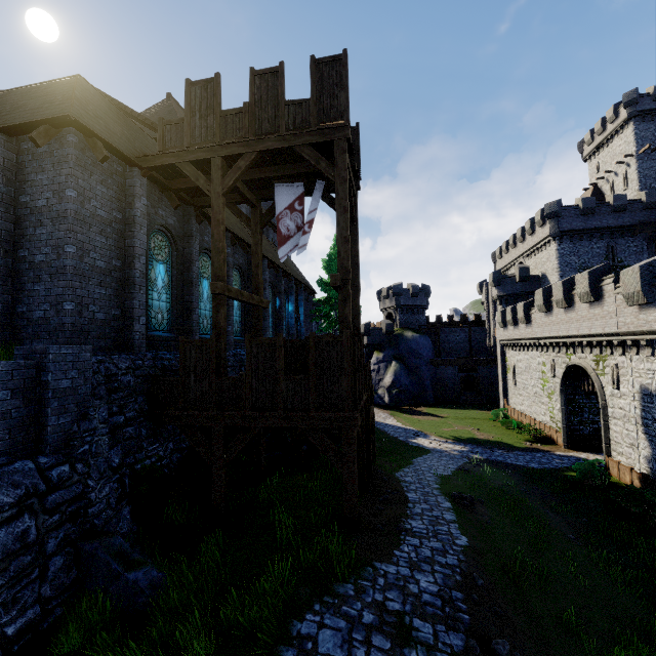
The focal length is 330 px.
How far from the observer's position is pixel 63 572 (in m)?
6.28

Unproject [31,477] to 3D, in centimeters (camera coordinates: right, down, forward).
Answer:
(-559, 281, 618)

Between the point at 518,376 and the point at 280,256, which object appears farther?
the point at 518,376

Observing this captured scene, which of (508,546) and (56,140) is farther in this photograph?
(508,546)

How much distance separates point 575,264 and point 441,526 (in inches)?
1517

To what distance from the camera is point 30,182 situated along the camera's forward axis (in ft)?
29.2

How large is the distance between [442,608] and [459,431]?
26452 mm

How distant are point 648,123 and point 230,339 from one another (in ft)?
188

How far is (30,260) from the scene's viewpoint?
8758 mm

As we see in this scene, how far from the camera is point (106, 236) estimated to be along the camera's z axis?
31.7 feet

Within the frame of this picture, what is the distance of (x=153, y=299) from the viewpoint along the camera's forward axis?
11.6 m

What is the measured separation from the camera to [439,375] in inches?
1815

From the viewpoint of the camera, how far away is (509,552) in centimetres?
960

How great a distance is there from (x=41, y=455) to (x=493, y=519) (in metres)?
13.4

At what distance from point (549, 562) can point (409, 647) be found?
25.8 ft

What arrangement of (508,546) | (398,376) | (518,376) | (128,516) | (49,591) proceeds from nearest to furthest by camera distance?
1. (49,591)
2. (128,516)
3. (508,546)
4. (518,376)
5. (398,376)

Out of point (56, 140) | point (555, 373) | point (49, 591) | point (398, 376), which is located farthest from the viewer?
point (398, 376)

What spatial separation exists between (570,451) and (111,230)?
30448 mm

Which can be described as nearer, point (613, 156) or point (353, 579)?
point (353, 579)

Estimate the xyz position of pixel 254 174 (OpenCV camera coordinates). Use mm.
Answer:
(-2522, -5274, 11289)

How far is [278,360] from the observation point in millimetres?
9211

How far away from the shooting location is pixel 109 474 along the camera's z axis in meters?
7.73

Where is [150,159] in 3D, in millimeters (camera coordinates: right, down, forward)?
(-5638, -5345, 10398)
